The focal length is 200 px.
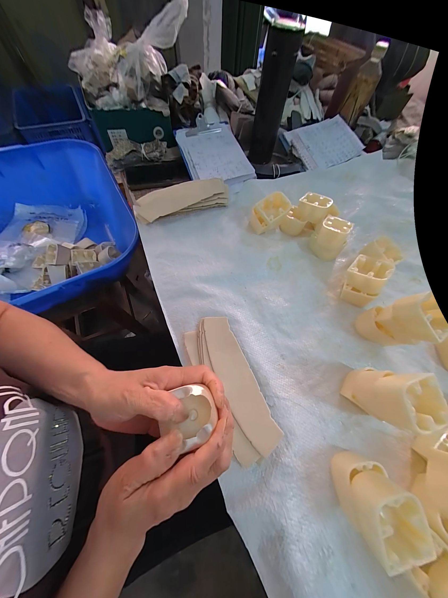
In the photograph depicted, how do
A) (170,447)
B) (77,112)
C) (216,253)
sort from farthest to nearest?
(77,112) > (216,253) > (170,447)

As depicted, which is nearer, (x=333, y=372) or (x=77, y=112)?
(x=333, y=372)

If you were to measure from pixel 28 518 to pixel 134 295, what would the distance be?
1006 mm

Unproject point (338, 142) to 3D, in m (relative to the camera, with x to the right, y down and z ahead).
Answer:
(0.334, -0.456, 0.572)

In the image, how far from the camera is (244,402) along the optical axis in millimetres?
259

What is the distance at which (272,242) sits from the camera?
0.40 meters

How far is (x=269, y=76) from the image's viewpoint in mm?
401

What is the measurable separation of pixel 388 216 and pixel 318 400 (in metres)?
0.47

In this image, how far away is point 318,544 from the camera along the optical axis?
208mm

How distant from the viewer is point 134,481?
0.15 meters

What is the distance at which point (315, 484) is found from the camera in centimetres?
23.3

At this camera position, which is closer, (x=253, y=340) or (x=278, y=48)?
(x=253, y=340)

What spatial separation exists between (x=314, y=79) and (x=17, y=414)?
3.269 ft

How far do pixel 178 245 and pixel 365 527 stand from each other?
43.9 cm

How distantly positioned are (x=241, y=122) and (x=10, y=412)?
698 millimetres

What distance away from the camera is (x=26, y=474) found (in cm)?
16.1

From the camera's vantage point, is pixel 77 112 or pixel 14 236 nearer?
pixel 14 236

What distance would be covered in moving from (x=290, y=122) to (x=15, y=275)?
986 mm

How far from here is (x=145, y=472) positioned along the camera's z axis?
0.488 ft

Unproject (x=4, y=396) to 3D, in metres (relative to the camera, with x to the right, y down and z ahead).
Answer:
(-0.189, 0.084, 0.168)

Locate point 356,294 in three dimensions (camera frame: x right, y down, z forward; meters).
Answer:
(0.229, -0.008, 0.338)

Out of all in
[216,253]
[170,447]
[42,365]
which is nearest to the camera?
[170,447]

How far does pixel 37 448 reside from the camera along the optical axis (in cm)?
17.7
